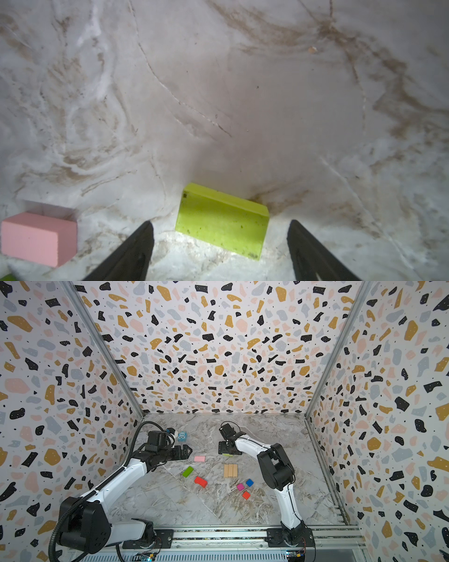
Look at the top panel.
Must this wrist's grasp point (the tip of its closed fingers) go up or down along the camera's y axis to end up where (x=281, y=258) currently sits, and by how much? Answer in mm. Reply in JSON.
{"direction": "down", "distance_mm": 31}

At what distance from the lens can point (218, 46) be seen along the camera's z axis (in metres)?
0.115

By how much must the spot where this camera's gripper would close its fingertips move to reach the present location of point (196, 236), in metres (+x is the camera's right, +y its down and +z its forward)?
(-0.016, 0.012, 0.015)

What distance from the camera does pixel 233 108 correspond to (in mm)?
116

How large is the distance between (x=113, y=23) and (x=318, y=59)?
0.520 feet

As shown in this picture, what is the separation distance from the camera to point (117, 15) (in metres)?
0.127

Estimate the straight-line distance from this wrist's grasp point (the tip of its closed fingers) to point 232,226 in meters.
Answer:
0.014

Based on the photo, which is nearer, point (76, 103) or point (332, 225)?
point (332, 225)

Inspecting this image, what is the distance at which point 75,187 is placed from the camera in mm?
141

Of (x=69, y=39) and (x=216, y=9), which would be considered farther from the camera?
(x=69, y=39)

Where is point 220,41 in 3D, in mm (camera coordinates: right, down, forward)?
(-1, -67, 115)

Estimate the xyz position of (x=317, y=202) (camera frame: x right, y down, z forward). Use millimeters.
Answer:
(67, 41, 109)

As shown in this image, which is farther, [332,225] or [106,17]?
[106,17]

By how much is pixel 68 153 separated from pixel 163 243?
113 mm

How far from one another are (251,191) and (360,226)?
0.074 meters

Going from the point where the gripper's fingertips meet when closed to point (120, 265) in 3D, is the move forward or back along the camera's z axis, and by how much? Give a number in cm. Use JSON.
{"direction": "back", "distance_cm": 3.0}

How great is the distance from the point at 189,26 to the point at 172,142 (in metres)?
0.083

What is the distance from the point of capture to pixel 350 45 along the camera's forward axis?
102mm

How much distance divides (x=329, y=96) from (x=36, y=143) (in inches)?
9.81

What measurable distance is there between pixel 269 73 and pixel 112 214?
16.6 centimetres

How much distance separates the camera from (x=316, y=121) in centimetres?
10.7

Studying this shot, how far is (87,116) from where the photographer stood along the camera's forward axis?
136 millimetres

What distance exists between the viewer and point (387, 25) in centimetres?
9.8

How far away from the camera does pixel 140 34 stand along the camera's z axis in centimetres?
12.5

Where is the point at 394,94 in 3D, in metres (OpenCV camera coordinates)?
(0.109, -0.027, 0.099)
